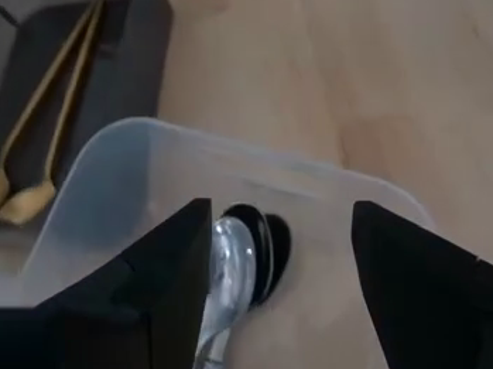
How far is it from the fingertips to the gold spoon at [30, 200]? 20.5 centimeters.
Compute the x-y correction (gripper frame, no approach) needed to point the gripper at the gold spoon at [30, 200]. Left 13.7 centimeters, down 6.3 centimeters.
